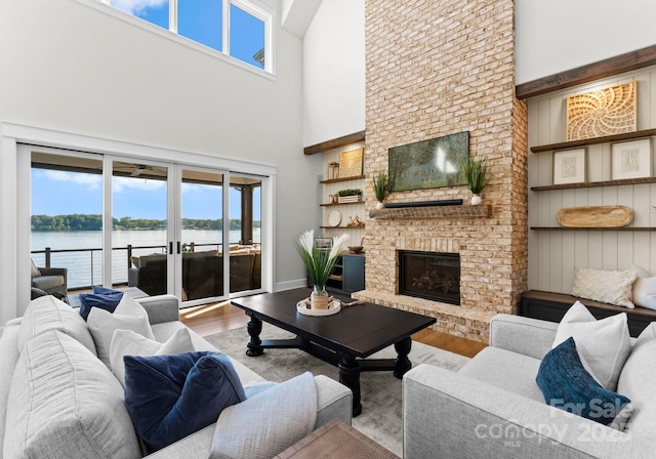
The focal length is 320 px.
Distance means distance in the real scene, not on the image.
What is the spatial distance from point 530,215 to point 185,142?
464 centimetres

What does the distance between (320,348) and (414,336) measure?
49.7 inches

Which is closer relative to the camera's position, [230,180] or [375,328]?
[375,328]

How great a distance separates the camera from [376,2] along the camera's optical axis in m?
4.74

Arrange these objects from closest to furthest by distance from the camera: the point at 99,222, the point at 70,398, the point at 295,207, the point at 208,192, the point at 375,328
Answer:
the point at 70,398 < the point at 375,328 < the point at 99,222 < the point at 208,192 < the point at 295,207

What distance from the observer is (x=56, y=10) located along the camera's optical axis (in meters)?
3.57

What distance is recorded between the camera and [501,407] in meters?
1.08

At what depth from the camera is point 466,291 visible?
12.5 feet

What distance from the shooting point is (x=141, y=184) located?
14.0ft

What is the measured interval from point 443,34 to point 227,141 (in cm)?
336

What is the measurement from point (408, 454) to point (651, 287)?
312 cm

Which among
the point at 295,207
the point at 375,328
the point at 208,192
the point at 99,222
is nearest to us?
the point at 375,328

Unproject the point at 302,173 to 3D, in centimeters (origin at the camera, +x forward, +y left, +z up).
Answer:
(602, 47, 106)

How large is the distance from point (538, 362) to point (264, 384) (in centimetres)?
151

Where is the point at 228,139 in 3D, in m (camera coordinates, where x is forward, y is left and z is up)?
(5.00, 1.57, 1.41)

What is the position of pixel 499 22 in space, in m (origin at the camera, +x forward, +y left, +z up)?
(3.53, -1.91, 2.30)

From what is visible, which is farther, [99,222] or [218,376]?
[99,222]

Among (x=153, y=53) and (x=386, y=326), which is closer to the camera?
(x=386, y=326)

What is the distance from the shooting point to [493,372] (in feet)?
5.48

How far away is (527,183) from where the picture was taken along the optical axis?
3.78 meters

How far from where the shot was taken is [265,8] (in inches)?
215

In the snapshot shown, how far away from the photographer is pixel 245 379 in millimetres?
1570

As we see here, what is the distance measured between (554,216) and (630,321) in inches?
48.9
